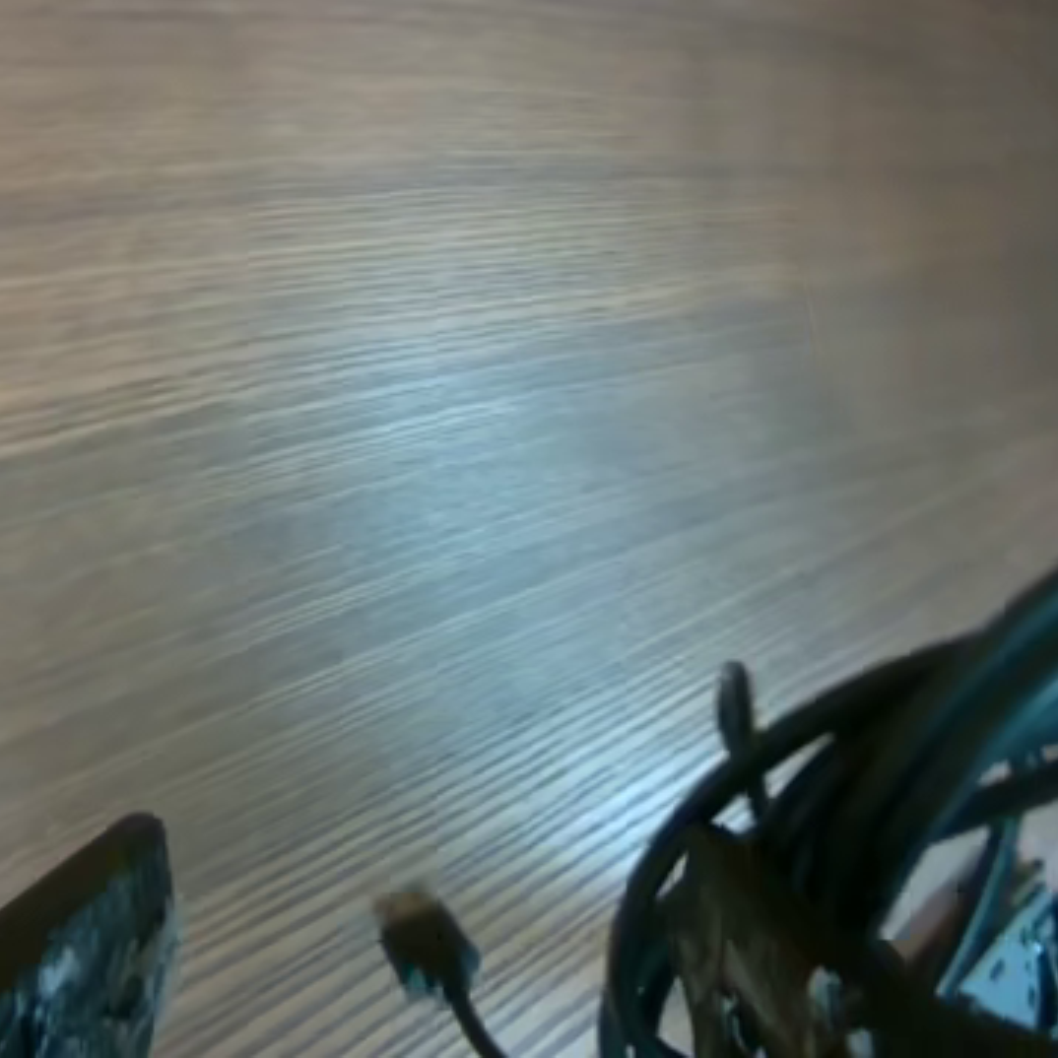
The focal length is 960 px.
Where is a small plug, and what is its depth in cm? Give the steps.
Position in the image: (432, 947)
Endpoints: (393, 962), (460, 929)
Size in the image = sqrt((460 - 393)^2 + (962 - 929)^2) = 75 px
True size ≈ 2.4 cm
Depth = focal length * true size / size in the image = 960 * 2.4 / 75 = 30.7 cm
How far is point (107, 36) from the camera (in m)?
0.24
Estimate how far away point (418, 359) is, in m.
0.30
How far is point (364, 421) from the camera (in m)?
0.28
